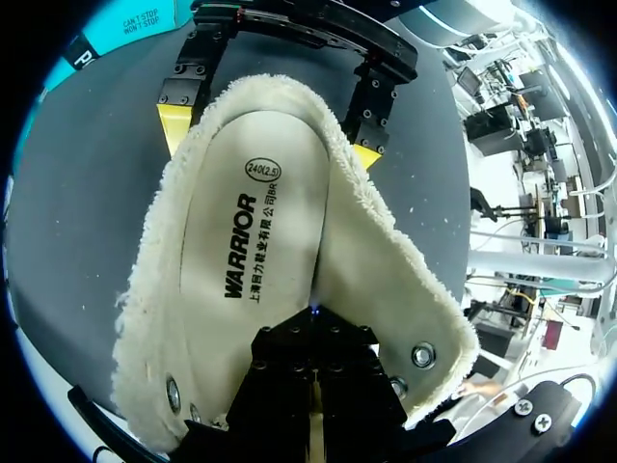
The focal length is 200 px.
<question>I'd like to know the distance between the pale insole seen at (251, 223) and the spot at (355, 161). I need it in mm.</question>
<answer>approximately 55 mm</answer>
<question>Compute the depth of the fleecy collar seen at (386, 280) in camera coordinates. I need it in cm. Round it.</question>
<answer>approximately 8 cm</answer>
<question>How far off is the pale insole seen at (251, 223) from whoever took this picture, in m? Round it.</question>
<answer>approximately 0.09 m</answer>
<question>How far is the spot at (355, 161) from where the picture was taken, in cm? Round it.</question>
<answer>approximately 9 cm</answer>
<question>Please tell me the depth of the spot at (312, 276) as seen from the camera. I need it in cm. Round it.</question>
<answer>approximately 10 cm</answer>
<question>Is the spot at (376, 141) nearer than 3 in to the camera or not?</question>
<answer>no</answer>
